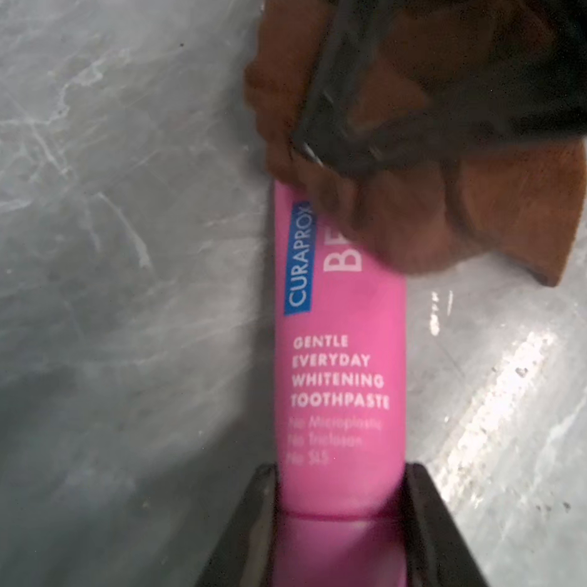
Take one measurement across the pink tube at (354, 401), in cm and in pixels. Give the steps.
Real span: about 3.0 cm
Edge pixels: (275, 401), (404, 401)
Span in the image = 404 - 275 = 129 px
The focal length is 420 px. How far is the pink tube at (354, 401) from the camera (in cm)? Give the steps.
Depth = focal length * real span / span in the image = 420 * 3.0 / 129 = 9.8 cm
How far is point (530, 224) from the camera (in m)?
0.123
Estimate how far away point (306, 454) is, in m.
0.089
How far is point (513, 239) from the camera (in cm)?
12.3
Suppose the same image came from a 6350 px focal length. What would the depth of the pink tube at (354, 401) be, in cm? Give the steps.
Depth = focal length * real span / span in the image = 6350 * 3.0 / 129 = 147.7 cm
